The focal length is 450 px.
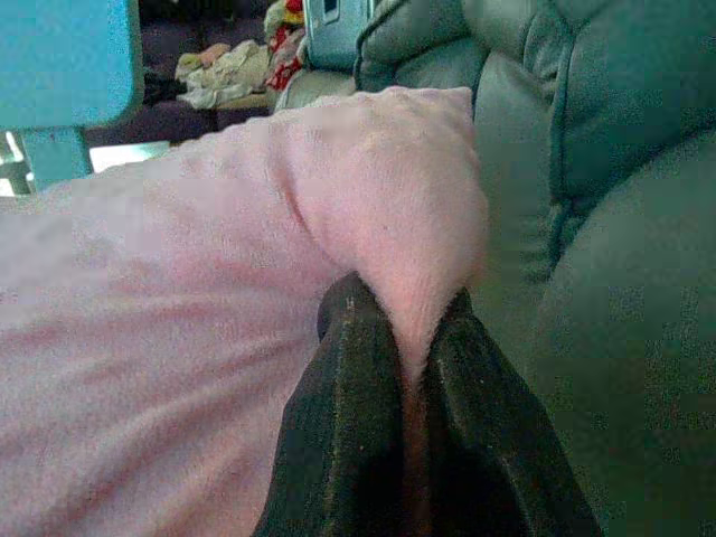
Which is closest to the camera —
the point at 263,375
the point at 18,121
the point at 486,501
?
the point at 486,501

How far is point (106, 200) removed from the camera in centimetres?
15.4

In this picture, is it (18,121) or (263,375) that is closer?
(263,375)

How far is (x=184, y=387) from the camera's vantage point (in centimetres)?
9.0

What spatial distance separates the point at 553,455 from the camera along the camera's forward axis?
0.195ft

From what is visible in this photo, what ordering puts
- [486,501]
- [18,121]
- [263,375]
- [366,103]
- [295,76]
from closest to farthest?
[486,501] < [263,375] < [366,103] < [18,121] < [295,76]

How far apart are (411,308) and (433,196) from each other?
2.6cm

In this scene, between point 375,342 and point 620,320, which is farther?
point 620,320

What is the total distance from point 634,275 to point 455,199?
0.121 meters

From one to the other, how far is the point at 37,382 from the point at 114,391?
1.6 cm

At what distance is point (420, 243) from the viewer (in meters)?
0.081

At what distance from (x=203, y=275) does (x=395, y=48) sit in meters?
0.444

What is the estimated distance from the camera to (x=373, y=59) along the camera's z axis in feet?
1.721

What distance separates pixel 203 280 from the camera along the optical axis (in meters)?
0.110

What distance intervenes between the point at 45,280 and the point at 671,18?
0.785 ft

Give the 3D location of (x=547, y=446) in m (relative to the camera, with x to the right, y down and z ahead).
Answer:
(0.025, 0.024, 0.060)

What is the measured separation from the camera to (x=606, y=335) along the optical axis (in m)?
0.181

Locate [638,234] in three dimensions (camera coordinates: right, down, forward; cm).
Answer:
(11.1, -1.2, 17.8)

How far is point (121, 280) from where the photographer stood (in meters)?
0.115

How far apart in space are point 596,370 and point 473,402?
15.0 cm

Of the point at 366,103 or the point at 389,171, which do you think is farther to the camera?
the point at 366,103

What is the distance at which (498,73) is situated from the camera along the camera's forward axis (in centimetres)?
31.5

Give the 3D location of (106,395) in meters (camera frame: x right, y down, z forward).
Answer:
(-0.048, 0.025, 0.088)
